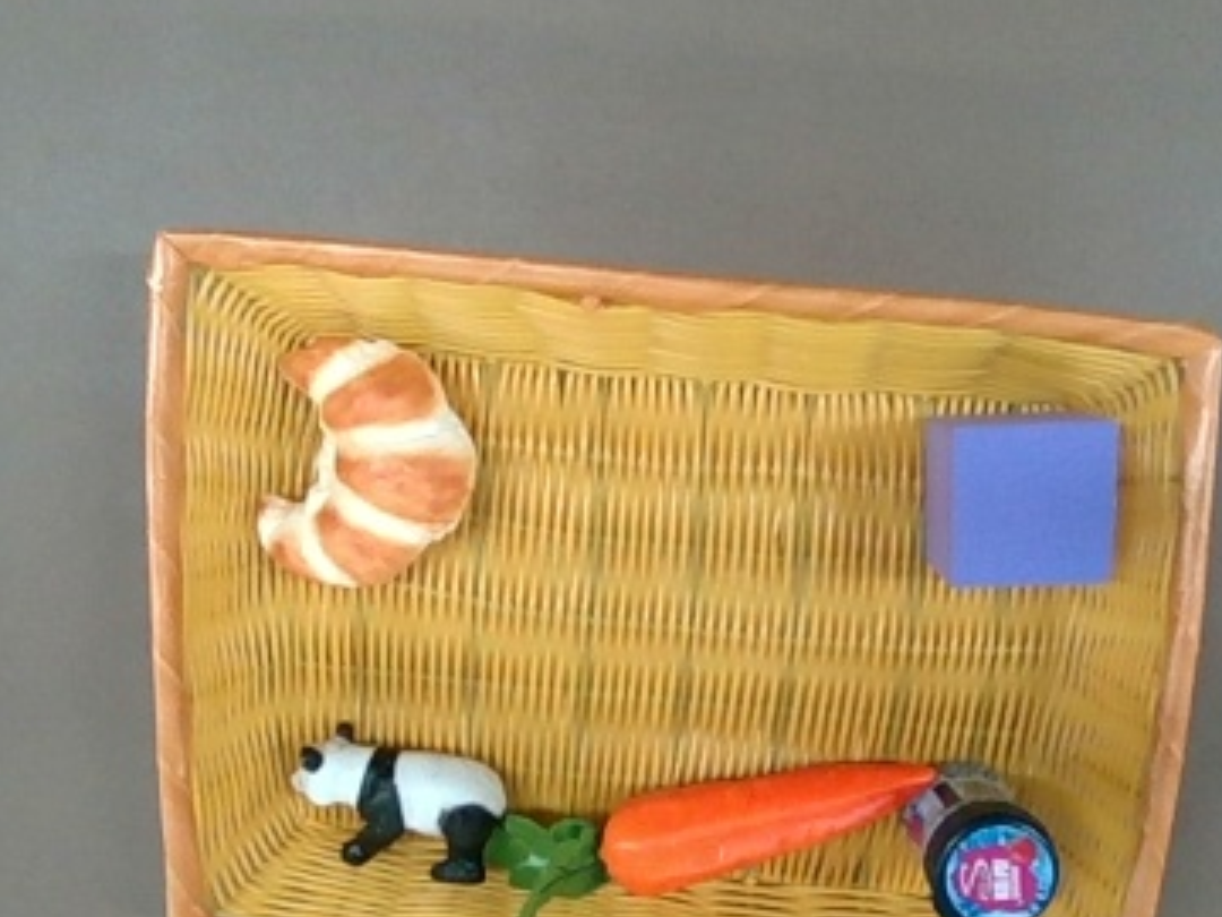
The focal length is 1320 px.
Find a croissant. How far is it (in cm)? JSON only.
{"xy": [371, 466], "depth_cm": 50.0}
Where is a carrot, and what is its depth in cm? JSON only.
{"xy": [751, 826], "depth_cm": 55.0}
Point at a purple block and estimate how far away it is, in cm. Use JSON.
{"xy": [1023, 500], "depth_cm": 48.3}
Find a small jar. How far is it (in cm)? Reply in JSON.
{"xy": [996, 860], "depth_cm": 49.1}
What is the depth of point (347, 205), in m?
0.534
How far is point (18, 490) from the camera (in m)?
0.561
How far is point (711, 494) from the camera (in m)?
0.549
